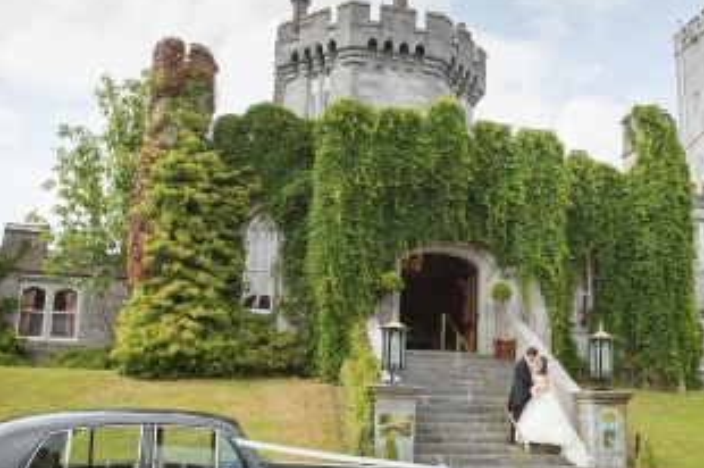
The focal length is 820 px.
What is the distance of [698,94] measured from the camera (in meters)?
37.2

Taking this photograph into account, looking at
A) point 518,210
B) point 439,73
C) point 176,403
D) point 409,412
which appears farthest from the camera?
point 439,73

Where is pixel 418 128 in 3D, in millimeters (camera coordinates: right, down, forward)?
(1872, -2899, 22287)

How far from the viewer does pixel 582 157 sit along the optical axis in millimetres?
23404

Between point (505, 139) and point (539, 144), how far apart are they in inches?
38.1

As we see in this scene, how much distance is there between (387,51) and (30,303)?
14.3m

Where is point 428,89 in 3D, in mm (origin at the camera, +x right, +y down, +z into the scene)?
(2742, -5123, 28796)

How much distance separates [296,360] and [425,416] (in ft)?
19.9

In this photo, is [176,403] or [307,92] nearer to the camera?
[176,403]

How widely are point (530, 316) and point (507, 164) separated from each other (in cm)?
428

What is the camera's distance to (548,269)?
21.7 meters

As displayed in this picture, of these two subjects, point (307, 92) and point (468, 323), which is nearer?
point (468, 323)

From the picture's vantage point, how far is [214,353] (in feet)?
68.3

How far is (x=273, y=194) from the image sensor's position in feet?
75.8

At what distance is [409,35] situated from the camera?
93.9ft

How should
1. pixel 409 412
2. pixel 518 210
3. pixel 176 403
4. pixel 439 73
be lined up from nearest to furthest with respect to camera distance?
pixel 409 412
pixel 176 403
pixel 518 210
pixel 439 73

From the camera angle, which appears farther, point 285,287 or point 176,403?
point 285,287

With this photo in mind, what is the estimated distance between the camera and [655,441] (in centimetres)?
1701

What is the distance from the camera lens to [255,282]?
2312cm

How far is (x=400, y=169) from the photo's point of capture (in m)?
21.9

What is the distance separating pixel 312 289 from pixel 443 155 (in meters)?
5.10

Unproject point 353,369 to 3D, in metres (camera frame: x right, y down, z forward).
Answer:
(0.07, 3.03, 18.49)

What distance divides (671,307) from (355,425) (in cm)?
1206
